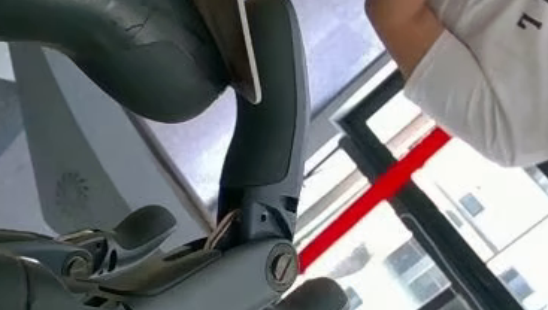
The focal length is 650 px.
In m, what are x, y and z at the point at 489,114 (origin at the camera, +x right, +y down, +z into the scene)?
(0.317, -0.062, 0.978)

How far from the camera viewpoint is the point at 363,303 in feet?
12.61

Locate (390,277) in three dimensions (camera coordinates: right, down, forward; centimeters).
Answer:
(66.2, 70.8, 378.6)

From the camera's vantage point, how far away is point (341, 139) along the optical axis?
3825mm

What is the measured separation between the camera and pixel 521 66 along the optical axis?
3.116 ft

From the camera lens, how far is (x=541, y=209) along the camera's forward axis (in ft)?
11.28

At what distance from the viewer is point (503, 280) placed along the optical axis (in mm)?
3463

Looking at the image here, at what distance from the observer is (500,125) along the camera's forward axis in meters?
0.98

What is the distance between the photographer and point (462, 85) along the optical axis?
980 millimetres

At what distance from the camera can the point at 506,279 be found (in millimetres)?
3460

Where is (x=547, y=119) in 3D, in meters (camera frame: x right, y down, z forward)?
(0.395, -0.052, 0.961)

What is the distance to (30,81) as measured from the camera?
1427 millimetres
